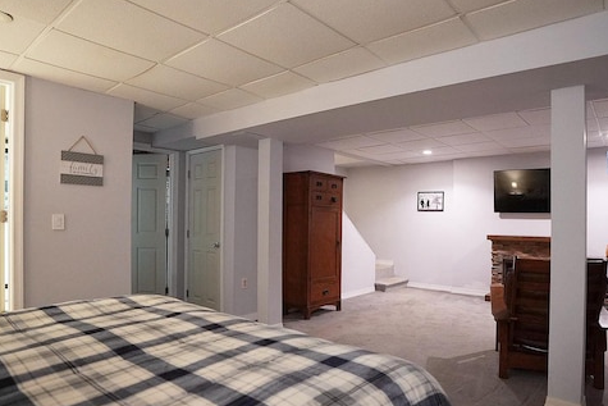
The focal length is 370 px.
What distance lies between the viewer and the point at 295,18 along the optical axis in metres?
2.15

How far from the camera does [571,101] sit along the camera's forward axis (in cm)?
230

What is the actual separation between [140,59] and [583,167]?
3111 millimetres

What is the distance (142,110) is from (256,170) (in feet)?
4.90

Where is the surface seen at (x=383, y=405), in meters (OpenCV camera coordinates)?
(0.23, 0.57, 0.99)

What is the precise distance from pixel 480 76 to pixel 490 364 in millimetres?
2408

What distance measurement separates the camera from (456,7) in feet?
6.35

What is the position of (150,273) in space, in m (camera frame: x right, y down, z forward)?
(-2.11, 0.99, 5.31)

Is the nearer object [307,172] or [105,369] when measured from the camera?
[105,369]

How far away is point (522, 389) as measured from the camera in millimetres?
2544

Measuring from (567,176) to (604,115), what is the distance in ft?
6.37

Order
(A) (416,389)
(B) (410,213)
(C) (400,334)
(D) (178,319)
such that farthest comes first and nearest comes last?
(B) (410,213) > (C) (400,334) > (D) (178,319) > (A) (416,389)

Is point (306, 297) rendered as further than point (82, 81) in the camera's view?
Yes

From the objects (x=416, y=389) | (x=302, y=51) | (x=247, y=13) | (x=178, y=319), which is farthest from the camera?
(x=302, y=51)

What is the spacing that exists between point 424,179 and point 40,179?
5.76m

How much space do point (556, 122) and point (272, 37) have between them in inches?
76.9

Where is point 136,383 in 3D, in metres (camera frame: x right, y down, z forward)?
(-0.48, 0.52, 1.09)

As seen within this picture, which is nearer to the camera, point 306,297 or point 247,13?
point 247,13

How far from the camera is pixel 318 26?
2.22 metres

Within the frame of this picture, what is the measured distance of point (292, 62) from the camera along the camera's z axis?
8.98 feet

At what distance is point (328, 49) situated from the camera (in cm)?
250

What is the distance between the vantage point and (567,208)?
2231 mm

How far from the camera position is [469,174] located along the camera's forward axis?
6.23 metres
